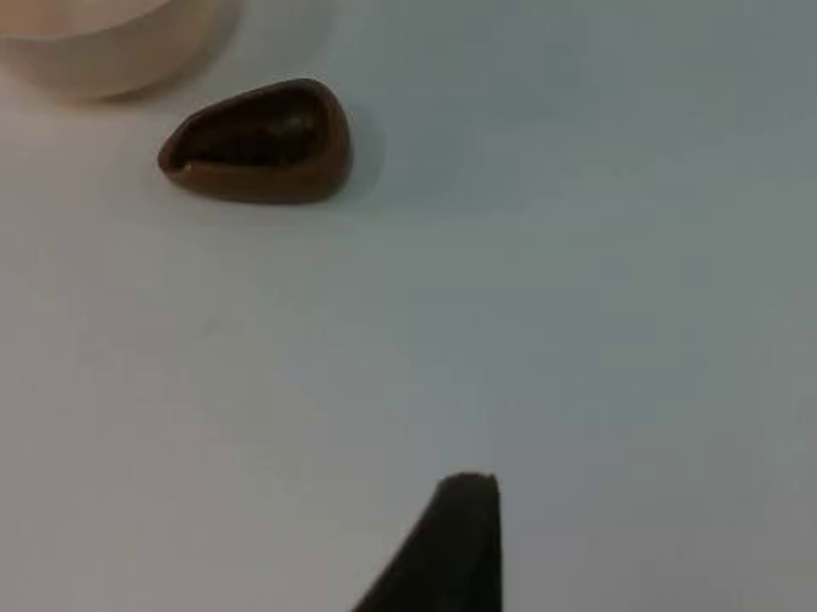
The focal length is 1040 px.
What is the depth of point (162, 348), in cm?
47.5
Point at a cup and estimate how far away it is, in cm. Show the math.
Pixel: (258, 142)
Endpoints: (164, 141), (350, 141)
Apparent size = 350 − 164 = 186 px
True size ≈ 9.2 cm
Distance = focal length × true size ÷ apparent size = 1040 × 9.2 ÷ 186 = 51.4 cm
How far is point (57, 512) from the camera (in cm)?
42.5
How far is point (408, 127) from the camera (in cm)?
56.8
